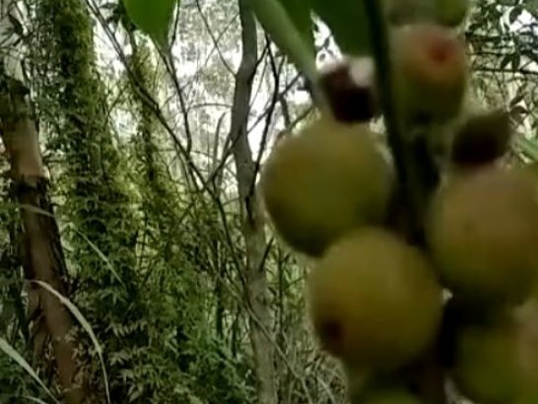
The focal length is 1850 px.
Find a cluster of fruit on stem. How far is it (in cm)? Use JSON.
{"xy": [436, 263], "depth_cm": 19.9}
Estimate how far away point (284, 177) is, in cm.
20.3
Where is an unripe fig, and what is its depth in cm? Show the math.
Pixel: (374, 301)
Edge pixels: (351, 234), (399, 367)
Size in the image = √((399 − 351)² + (367 − 234)²) = 141 px
Actual size ≈ 1.5 cm
Depth = focal length × actual size ÷ size in the image = 1850 × 1.5 ÷ 141 = 19.7 cm
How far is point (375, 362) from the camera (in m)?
0.198
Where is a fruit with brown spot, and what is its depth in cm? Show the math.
Pixel: (493, 233)
Edge pixels: (487, 303), (500, 164)
Size in the image = √((500 − 487)² + (303 − 164)²) = 140 px
Actual size ≈ 1.5 cm
Depth = focal length × actual size ÷ size in the image = 1850 × 1.5 ÷ 140 = 19.8 cm
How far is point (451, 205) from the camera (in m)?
0.197
